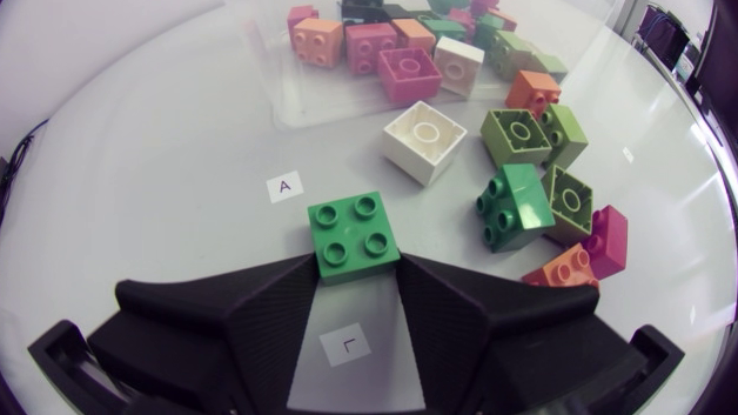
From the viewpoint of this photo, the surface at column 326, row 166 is 14.2 cm away.
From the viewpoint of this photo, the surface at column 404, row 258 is 9.7 cm away.
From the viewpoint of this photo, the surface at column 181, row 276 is 11.1 cm away.
